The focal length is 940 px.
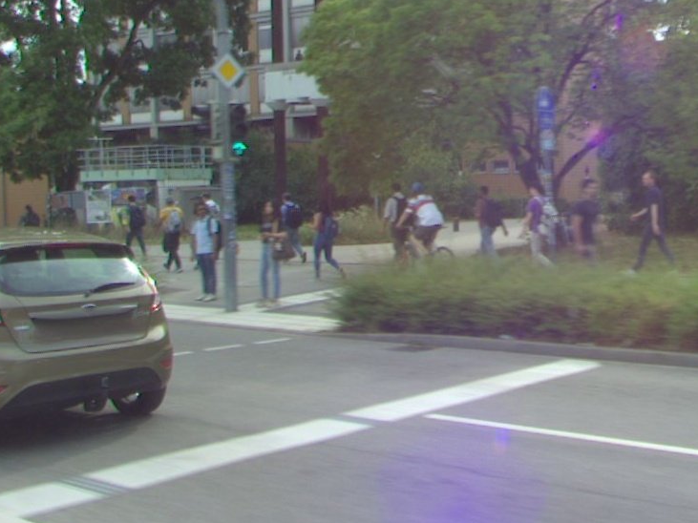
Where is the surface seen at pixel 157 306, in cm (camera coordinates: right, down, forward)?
(-129, 30, 700)

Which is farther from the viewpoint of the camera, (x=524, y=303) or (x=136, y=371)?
(x=524, y=303)

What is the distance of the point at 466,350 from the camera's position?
10.6 metres

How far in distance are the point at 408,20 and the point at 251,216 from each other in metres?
32.4

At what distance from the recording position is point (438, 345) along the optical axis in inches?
435

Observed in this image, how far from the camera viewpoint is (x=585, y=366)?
9.17 m

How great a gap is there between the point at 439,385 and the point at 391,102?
925 centimetres

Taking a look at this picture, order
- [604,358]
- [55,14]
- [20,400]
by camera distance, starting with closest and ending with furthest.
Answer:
[20,400]
[604,358]
[55,14]

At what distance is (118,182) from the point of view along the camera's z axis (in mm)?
39778

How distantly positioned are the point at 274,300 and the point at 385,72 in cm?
458

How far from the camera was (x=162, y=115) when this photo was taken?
78331mm

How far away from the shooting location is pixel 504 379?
28.4ft

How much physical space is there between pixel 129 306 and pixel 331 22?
1256cm

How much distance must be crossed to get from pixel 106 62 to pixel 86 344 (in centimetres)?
5015

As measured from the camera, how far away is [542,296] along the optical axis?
34.4 feet

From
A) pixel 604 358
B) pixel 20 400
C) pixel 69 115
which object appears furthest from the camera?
pixel 69 115

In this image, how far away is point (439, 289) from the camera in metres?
11.6

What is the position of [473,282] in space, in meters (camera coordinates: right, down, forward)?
(1.50, 0.24, 11.18)

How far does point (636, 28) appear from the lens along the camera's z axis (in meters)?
21.2

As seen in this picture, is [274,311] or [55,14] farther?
[55,14]

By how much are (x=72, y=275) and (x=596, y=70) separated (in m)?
14.6

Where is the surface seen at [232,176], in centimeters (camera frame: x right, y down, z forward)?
(-545, -406, 4785)

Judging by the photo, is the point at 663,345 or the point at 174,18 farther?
the point at 174,18
